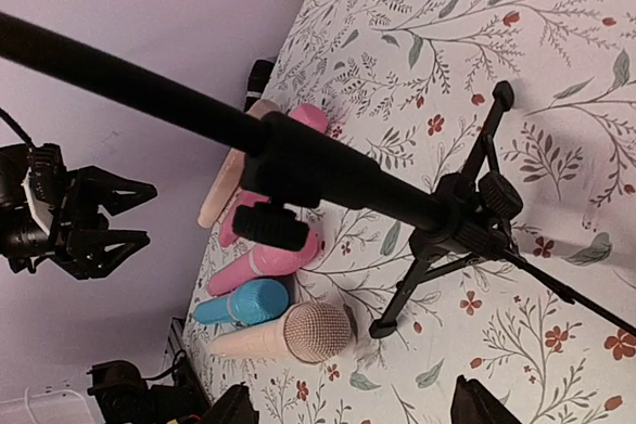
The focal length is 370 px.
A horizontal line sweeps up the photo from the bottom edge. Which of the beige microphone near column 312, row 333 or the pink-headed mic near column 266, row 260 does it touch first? the beige microphone
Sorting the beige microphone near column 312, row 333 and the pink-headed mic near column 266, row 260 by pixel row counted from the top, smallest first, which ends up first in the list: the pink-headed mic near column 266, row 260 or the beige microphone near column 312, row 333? the pink-headed mic
